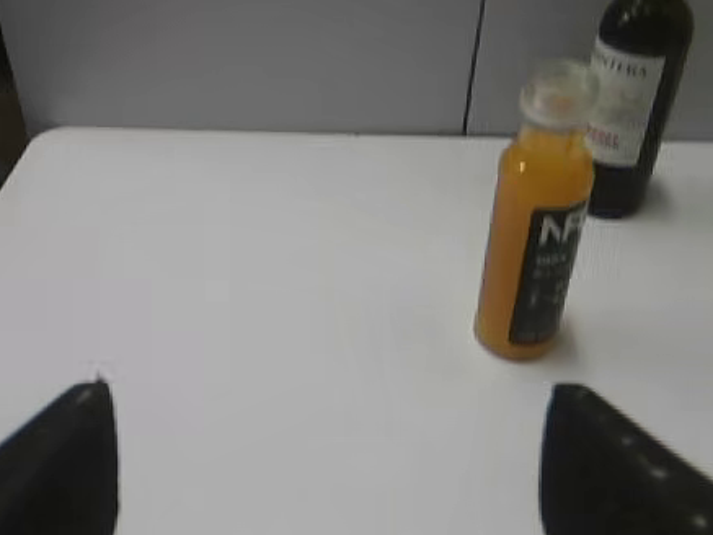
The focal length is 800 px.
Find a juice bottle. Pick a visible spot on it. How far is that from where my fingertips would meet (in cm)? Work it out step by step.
Where the fingertips would meet: pixel (327, 446), depth ≈ 12.0 cm
Juice bottle: pixel (545, 172), depth ≈ 45.0 cm
Ahead = object depth − fingertip depth = 45.0 − 12.0 = 33.0 cm
Right of the fingertips ≈ 12.8 cm
Down from the fingertips ≈ -6.5 cm
Straight-line distance = √(ahead² + right² + down²) = √(33.0² + 12.8² + (-6.5)²) = 36.0 cm
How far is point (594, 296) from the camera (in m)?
0.574
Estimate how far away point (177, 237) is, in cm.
65.0
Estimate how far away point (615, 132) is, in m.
0.613
